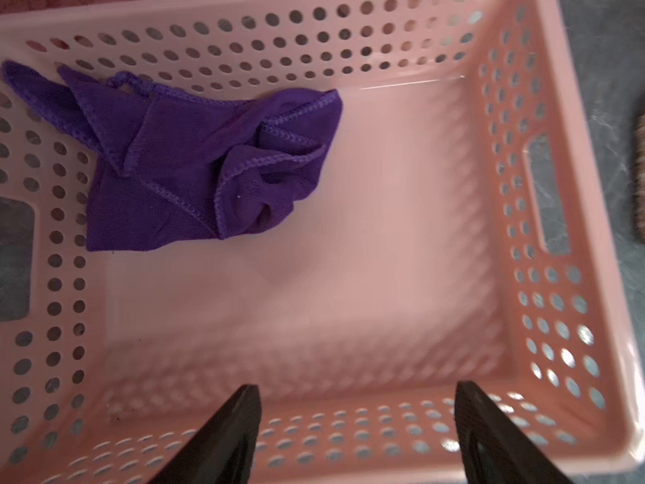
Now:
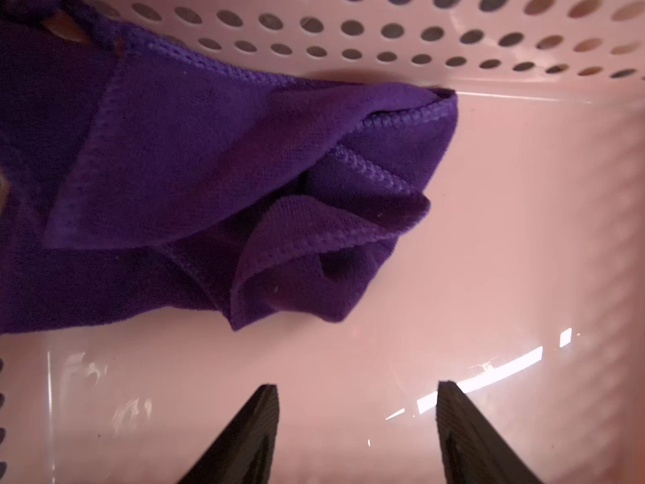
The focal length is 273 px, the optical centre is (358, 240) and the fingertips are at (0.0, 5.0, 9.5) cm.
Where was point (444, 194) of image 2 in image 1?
[345, 153]
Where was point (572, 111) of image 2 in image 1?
[413, 88]
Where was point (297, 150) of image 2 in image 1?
[242, 123]
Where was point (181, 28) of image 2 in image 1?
[182, 81]
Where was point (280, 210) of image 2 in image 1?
[234, 150]
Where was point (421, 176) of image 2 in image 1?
[325, 138]
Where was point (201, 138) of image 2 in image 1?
[196, 131]
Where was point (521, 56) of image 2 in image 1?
[362, 61]
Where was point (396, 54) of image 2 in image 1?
[295, 74]
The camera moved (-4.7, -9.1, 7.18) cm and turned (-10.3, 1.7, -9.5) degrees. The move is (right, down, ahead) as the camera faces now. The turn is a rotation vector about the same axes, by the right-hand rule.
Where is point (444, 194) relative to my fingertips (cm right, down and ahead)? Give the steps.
In image 1: (345, 153)
Lens distortion: small
Corrected for the turn = (345, 153) rotated by (10.3, -1.7, 9.5) degrees = (356, 93)
Disparity in y = 93 − 194 = -101 px
Pixels from centre = 93 − 240 = -147 px
Depth = (focal length × move down − pixels from centre × move ahead) ÷ disparity = (273 × (-9.1) − (-147) × 7.18) ÷ (-101) = (-2484.3 − (-1055.46)) ÷ (-101) = -1428.84 ÷ (-101) = 14.1 cm
Right of the camera = (x − centre x) × depth ÷ focal length = (444 − 358) × 14.1 ÷ 273 = 4.4 cm
Down from the camera = (y − centre y) × depth ÷ focal length = (194 − 240) × 14.1 ÷ 273 = -2.4 cm
Offset = (right, down, depth) − fingertips = (4.4, -2.4, 14.1) − (0.0, 5.0, 9.5) = (4.4, -7.4, 4.6) cm
Would the fingertips close on that exact spot? no
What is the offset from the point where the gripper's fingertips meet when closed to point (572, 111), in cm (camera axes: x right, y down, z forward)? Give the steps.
In image 1: (413, 88)
Lens distortion: small
Corrected for the turn = (413, 88) rotated by (10.3, -1.7, 9.5) degrees = (443, 30)
Disparity in x = 443 − 572 = -129 px
Pixels from centre = 443 − 358 = 85 px
Depth = (focal length × move right − pixels from centre × move ahead) ÷ disparity = (273 × (-4.7) − 85 × 7.18) ÷ (-129) = (-1283.1 − 610.3) ÷ (-129) = -1893.4 ÷ (-129) = 14.7 cm
Right of the camera ≈ 11.6 cm
Down from the camera ≈ -6.6 cm
Offset = (right, down, depth) − fingertips = (11.6, -6.6, 14.7) − (0.0, 5.0, 9.5) = (11.6, -11.6, 5.2) cm
Would the fingertips close on that exact spot? no
